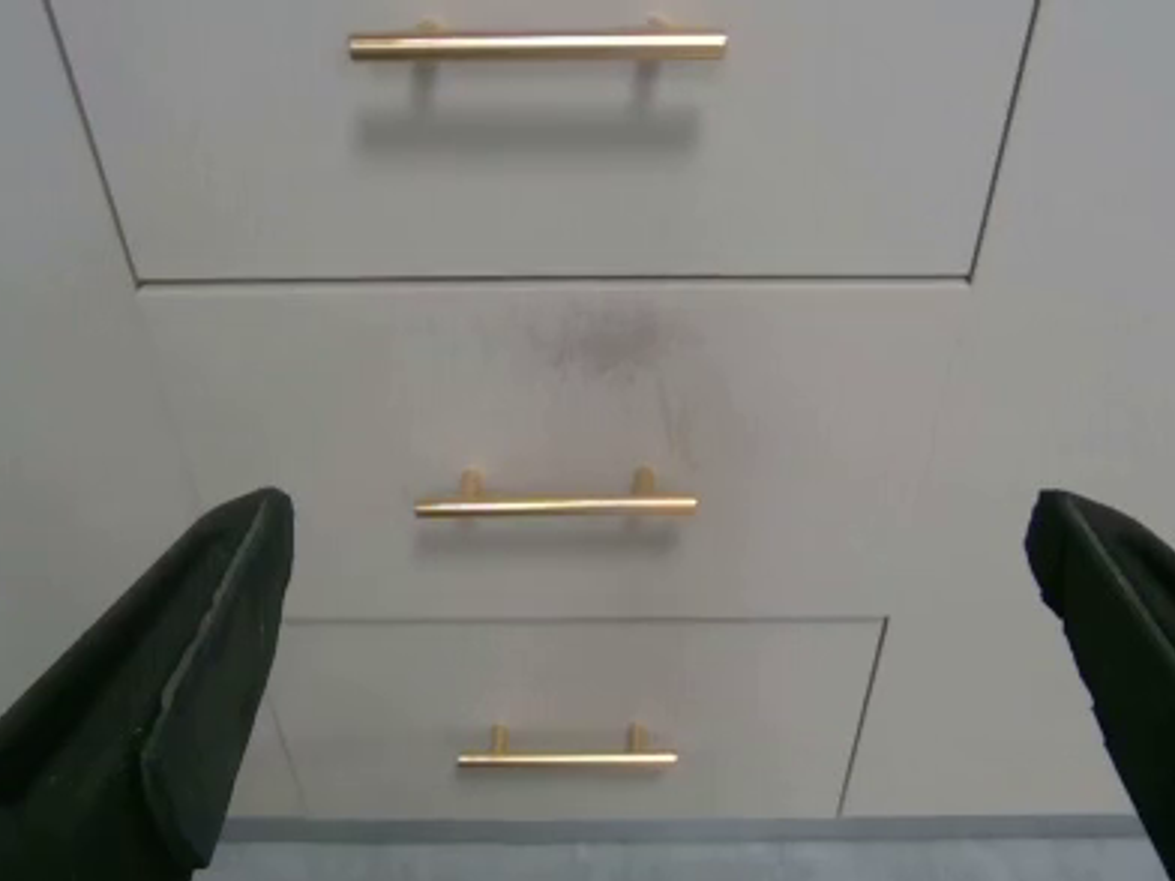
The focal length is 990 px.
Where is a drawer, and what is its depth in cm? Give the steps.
Pixel: (789, 160)
Endpoints: (94, 140), (999, 140)
Size in the image = 999 - 94 = 905 px
True size ≈ 41.5 cm
Distance from the camera = focal length * true size / size in the image = 990 * 41.5 / 905 = 45.4 cm
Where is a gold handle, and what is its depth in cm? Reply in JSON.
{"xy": [642, 759], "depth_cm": 72.0}
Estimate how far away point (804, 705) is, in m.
0.723
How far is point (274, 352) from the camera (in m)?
0.516
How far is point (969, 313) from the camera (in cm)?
51.2
